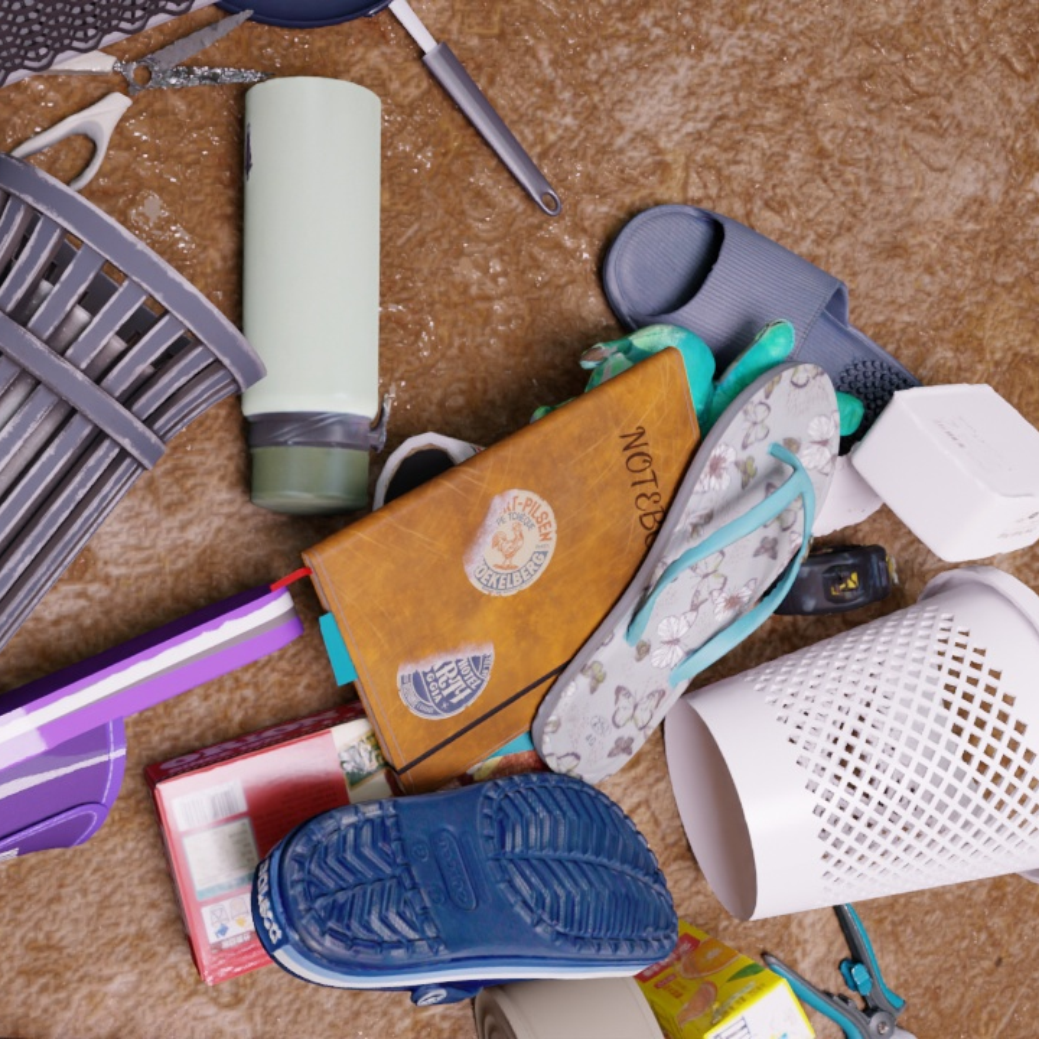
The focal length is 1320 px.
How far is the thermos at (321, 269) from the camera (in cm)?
73.2
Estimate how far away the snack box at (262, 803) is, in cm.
74.6
